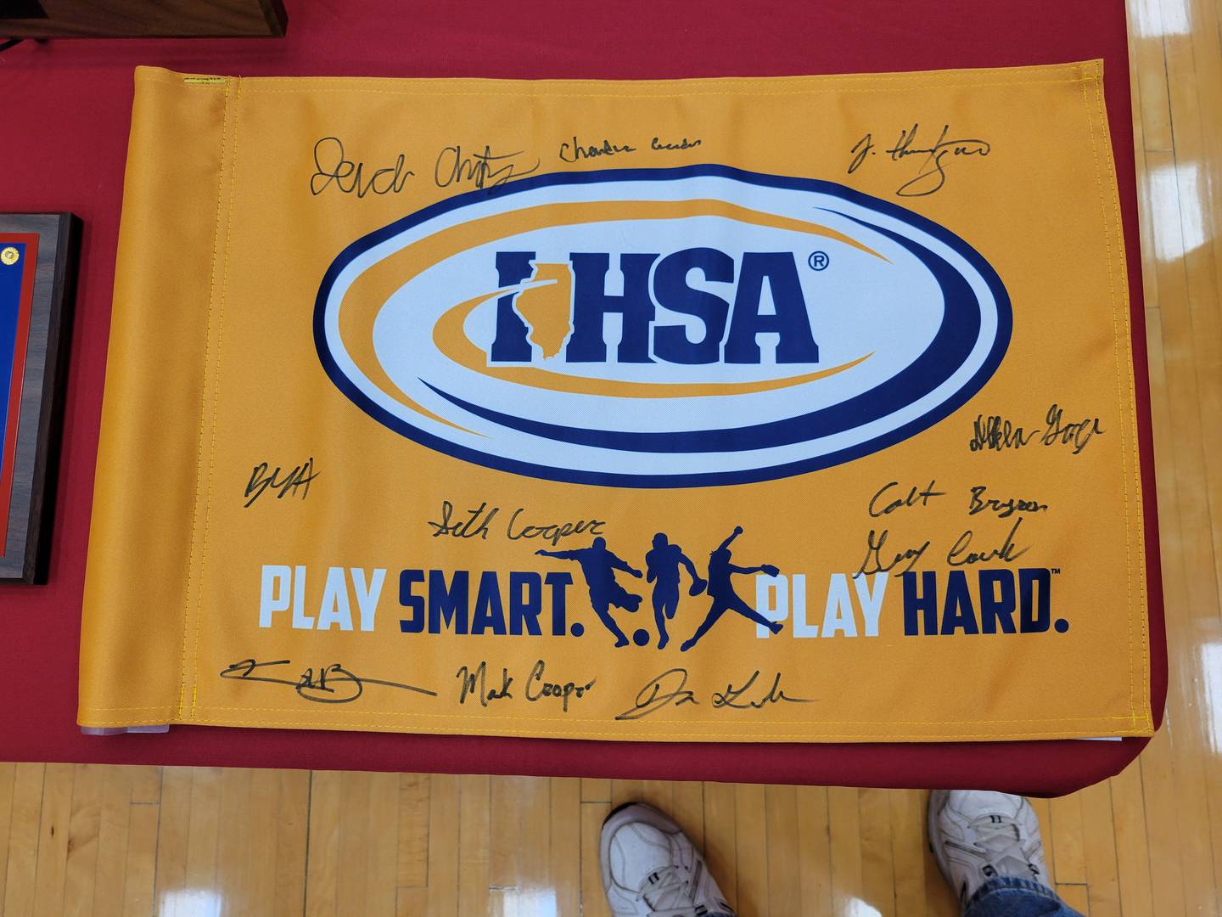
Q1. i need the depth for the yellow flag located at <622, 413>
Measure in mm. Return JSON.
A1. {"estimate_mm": 487}

